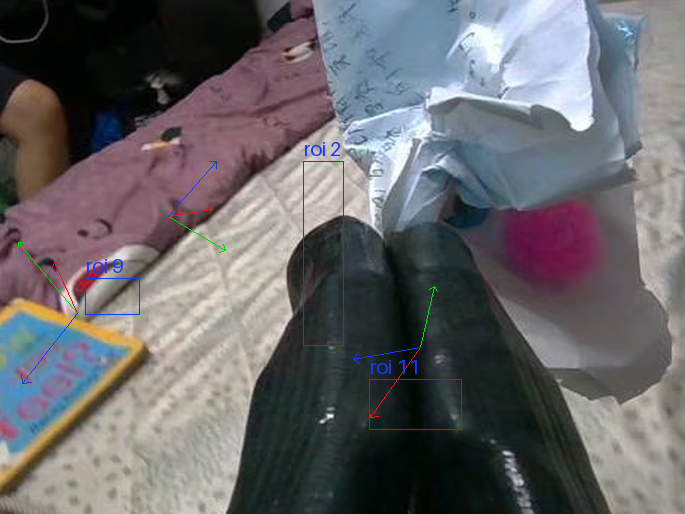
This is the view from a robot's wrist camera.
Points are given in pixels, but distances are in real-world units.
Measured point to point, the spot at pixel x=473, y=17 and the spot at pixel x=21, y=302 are 622 mm apart.
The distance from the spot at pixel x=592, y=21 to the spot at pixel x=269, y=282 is 523 mm.
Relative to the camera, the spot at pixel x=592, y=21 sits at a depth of 102 mm.
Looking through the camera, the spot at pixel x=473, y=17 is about 129 mm away.
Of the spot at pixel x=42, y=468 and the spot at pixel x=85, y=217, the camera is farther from the spot at pixel x=85, y=217.
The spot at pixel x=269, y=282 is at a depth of 607 mm.
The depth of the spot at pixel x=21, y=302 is 624 mm.
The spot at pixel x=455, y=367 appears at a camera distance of 64 mm.
